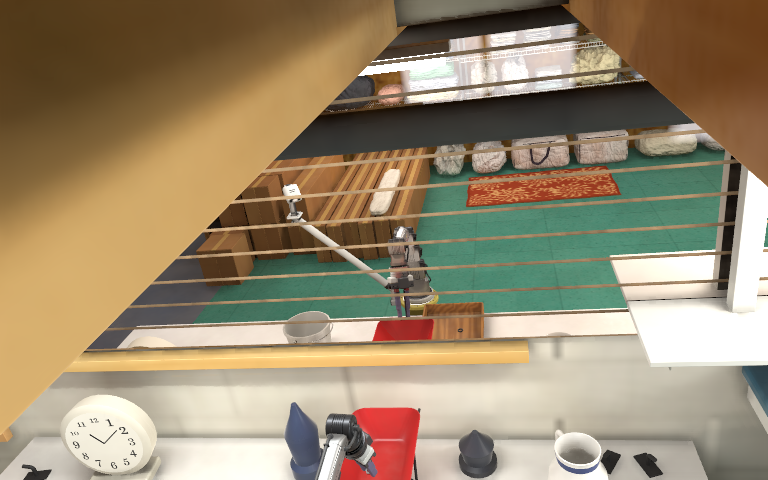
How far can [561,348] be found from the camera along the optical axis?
164.0 cm

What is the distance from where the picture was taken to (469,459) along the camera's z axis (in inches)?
66.09

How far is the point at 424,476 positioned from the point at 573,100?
4.208 feet

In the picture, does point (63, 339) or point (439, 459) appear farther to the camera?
point (439, 459)

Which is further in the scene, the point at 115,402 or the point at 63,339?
the point at 115,402

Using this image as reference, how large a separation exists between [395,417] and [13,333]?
4.965ft

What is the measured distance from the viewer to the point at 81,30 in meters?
0.318

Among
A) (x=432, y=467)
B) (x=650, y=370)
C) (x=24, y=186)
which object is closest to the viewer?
(x=24, y=186)

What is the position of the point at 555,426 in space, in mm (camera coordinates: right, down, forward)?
(502, 546, 1761)

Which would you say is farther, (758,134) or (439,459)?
(439,459)

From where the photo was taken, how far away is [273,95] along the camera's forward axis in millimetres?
582

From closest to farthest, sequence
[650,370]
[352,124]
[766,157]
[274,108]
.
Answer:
[766,157]
[274,108]
[352,124]
[650,370]

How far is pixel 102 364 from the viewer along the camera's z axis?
1.870 meters

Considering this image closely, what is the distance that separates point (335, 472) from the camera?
119.3 cm

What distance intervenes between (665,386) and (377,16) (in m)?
1.244

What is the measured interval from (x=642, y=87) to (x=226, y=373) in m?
1.506

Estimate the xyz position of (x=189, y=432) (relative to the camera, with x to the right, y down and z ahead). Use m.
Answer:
(-0.652, 0.645, 2.014)

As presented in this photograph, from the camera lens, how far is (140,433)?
1779 mm

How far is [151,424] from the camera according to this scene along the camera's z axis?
1.825 m

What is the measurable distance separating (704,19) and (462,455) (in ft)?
4.824

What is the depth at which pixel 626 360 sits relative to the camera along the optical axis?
1.624 m

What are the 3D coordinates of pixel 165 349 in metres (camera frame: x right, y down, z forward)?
(-0.679, 0.340, 1.868)

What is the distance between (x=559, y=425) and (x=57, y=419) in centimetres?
168.3
